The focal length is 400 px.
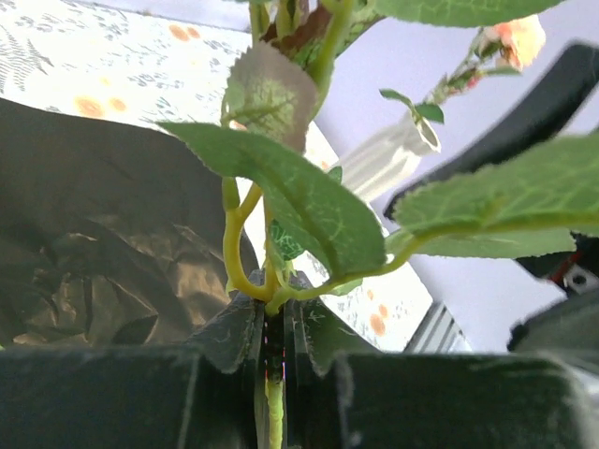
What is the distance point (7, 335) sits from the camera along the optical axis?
0.309 metres

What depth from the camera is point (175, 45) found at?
67.4 centimetres

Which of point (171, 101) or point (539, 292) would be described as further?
point (539, 292)

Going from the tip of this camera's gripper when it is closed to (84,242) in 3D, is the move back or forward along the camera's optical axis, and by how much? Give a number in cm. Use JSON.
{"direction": "forward", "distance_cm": 23.7}

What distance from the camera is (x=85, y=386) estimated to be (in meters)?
0.030

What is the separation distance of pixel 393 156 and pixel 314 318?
478 millimetres

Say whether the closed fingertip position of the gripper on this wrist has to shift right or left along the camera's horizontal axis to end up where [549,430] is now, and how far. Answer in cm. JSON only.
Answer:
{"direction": "right", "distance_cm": 2.5}

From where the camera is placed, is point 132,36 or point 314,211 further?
point 132,36

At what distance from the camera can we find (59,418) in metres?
0.029

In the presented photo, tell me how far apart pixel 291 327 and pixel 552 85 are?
0.585ft

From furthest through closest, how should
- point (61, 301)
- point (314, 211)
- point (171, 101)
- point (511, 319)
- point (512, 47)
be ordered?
point (511, 319) → point (171, 101) → point (512, 47) → point (61, 301) → point (314, 211)

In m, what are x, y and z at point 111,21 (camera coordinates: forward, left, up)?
(0.591, 0.281, 0.303)

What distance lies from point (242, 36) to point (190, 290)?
632 millimetres

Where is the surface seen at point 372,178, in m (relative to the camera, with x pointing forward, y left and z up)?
(0.566, -0.102, 0.064)

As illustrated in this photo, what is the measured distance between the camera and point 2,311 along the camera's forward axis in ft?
1.028

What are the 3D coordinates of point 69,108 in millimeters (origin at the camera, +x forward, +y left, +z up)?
(461, 270, 135)

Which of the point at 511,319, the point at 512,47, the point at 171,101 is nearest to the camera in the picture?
the point at 512,47

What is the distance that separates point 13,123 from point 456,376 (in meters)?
0.490

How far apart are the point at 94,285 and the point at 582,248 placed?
1.242 feet

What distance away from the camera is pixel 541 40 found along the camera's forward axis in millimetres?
487

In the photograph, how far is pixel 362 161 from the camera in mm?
570

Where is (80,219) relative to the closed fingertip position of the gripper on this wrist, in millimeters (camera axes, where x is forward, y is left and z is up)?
(245, 213, 25)

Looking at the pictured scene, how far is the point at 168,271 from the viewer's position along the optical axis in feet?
1.439

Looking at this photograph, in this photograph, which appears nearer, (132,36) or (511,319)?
(132,36)

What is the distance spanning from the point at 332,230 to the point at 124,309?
0.353m

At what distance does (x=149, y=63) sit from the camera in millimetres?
602

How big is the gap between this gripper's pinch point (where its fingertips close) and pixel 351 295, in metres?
0.532
